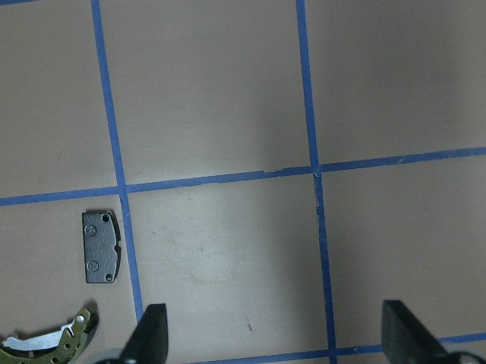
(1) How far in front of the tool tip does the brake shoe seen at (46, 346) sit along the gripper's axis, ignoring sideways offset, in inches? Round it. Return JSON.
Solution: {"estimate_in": 10}
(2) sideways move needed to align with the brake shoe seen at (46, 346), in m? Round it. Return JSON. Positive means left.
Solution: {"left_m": 0.26}
